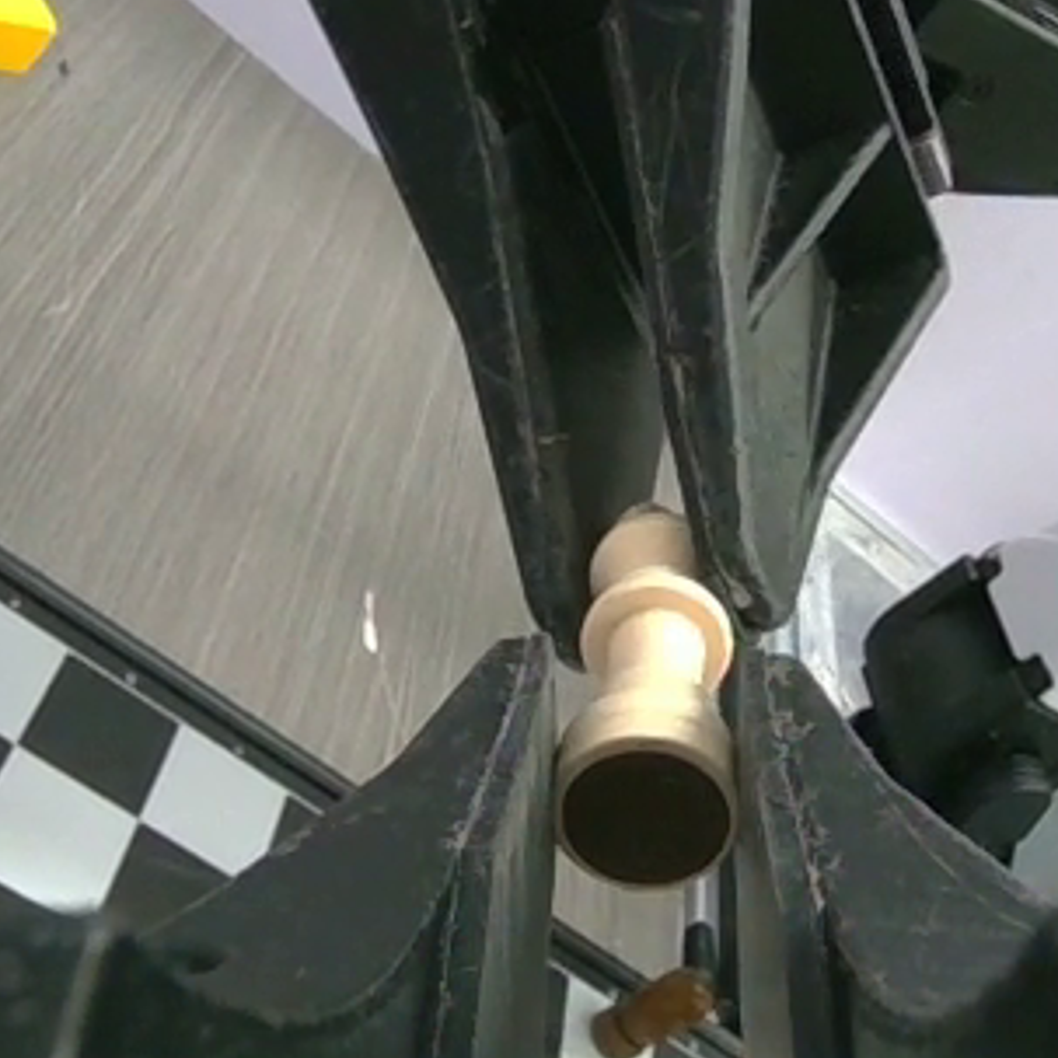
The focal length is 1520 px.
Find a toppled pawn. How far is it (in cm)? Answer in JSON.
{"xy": [668, 1003], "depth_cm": 44.5}
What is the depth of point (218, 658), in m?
0.459
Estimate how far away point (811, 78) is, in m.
0.198
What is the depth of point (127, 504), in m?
0.469
